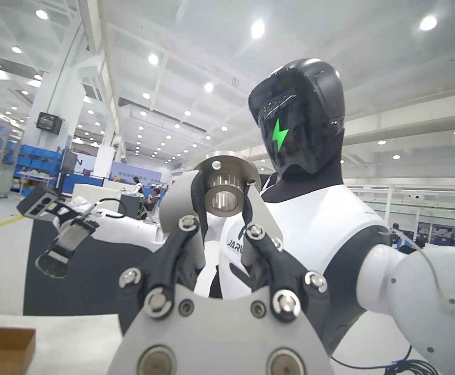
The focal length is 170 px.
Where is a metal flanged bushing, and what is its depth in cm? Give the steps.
Position in the image: (226, 172)
Endpoints: (220, 151), (238, 212)
Apparent size = sqrt((238 - 220)^2 + (212 - 151)^2) = 64 px
Actual size: about 5.1 cm
Depth = focal length * actual size / apparent size = 170 * 5.1 / 64 = 13.5 cm
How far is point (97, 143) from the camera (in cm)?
706.2
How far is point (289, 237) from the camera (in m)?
0.251
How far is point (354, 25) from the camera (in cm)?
268.3
